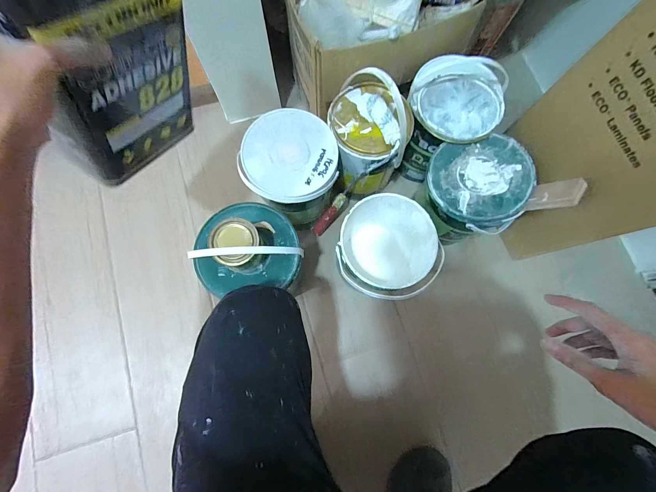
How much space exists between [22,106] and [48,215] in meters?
0.641

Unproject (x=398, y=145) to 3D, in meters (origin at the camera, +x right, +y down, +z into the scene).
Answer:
(0.124, -0.177, 0.521)

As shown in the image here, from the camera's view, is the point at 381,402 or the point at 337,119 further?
the point at 381,402

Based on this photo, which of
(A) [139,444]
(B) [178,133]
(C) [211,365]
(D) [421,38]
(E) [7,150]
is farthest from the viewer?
(A) [139,444]

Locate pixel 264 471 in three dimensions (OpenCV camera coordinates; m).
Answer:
(-0.063, 0.226, 0.295)

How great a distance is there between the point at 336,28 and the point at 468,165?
33.2 centimetres

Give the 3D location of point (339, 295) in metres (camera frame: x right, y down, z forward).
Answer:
(0.025, 0.114, 0.676)

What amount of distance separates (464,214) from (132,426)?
2.527 ft

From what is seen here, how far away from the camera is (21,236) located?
0.238m

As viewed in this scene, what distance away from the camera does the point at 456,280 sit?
2.278ft

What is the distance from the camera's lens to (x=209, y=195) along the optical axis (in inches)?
28.41

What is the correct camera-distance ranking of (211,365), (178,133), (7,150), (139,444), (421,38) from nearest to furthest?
(7,150) → (211,365) → (178,133) → (421,38) → (139,444)

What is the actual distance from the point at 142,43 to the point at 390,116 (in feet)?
1.231

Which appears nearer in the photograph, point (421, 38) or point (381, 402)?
point (421, 38)

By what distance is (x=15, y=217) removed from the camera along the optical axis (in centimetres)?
23.0

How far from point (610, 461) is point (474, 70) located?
0.610 m

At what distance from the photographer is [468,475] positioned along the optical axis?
1.976ft

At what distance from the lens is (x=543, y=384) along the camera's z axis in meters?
0.625

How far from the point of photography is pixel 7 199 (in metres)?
0.223

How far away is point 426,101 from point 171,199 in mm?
608

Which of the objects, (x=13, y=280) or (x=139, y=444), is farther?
(x=139, y=444)

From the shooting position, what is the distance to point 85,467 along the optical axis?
59.8cm

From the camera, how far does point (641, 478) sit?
0.918ft
